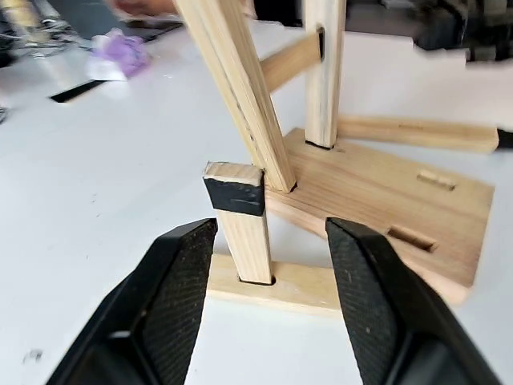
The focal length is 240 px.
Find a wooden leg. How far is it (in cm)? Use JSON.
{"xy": [326, 14], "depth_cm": 22.8}
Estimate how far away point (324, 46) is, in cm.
24.2
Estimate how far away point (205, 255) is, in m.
0.09
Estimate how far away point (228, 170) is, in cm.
11.9
